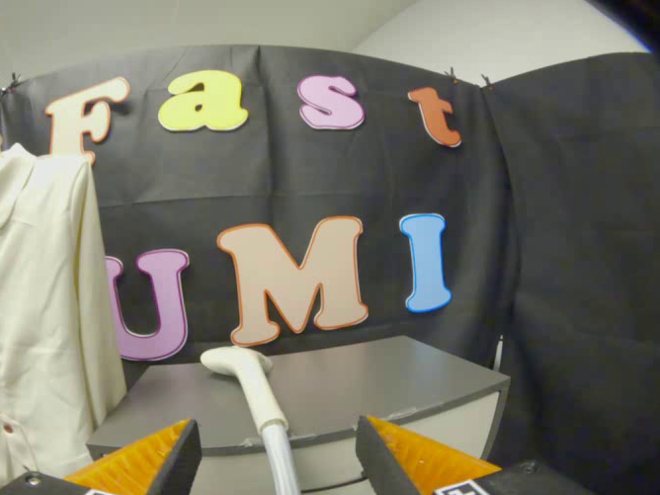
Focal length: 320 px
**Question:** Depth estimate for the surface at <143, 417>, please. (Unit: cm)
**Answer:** 28.4 cm

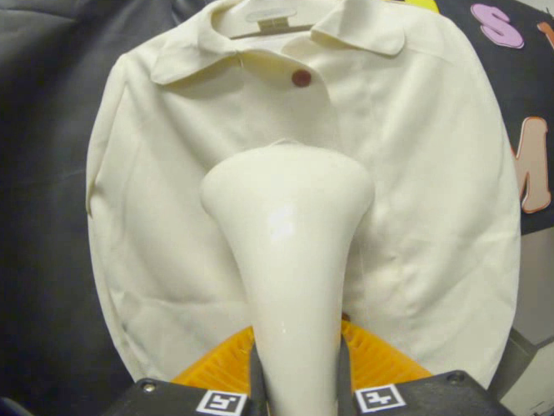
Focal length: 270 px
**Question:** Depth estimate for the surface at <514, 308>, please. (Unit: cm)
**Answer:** 14.5 cm

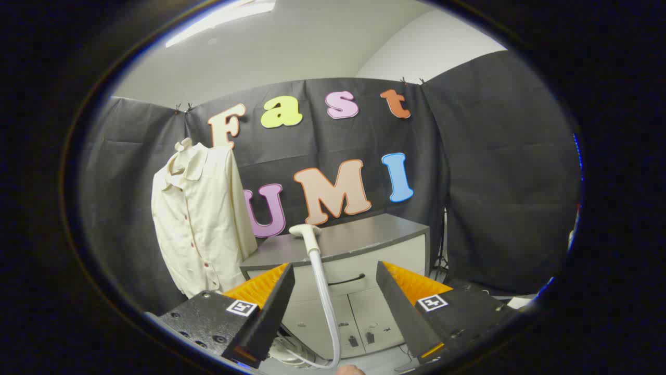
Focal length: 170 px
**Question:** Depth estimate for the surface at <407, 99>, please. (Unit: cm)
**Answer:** 89.2 cm

